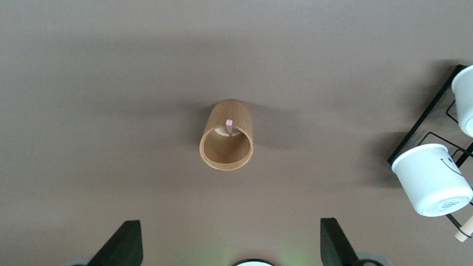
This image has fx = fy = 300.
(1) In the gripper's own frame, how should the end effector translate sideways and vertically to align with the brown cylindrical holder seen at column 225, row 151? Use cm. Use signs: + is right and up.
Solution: (-3.4, -4.9)
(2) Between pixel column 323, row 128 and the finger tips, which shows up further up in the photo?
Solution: pixel column 323, row 128
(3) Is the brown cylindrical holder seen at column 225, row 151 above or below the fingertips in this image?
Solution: above
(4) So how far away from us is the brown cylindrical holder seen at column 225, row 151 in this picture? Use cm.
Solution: 53.0
